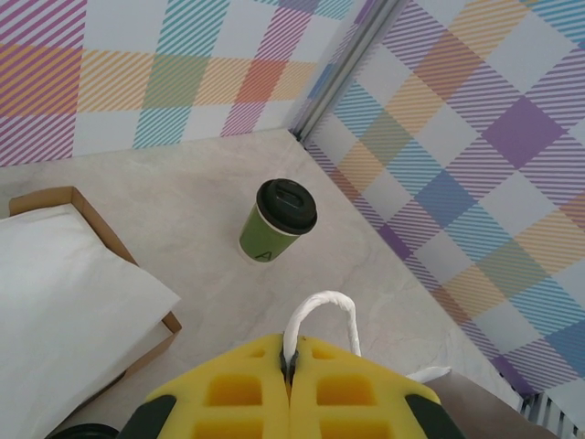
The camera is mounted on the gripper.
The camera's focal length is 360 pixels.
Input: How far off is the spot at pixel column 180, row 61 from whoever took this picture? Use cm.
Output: 49cm.
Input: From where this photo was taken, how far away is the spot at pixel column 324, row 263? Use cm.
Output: 61cm.
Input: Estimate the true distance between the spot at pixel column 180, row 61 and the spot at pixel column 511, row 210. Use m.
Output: 0.60m.
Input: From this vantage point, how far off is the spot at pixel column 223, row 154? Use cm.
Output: 66cm.
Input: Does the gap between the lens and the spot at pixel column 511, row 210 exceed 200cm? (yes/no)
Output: No.
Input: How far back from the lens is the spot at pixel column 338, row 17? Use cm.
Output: 64cm.
